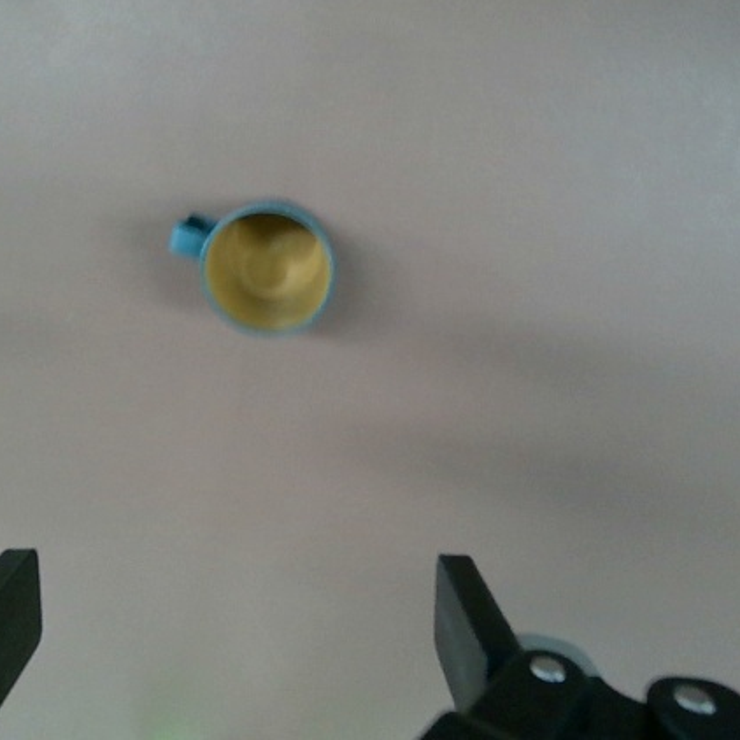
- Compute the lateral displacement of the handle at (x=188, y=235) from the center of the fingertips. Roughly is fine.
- left by 5 centimeters
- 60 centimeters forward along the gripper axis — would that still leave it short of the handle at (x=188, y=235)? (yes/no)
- no
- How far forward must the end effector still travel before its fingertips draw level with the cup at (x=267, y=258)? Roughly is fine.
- roughly 36 centimeters
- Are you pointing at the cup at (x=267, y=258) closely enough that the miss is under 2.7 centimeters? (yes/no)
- no
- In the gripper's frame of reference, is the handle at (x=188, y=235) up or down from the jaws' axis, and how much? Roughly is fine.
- up by 8 centimeters
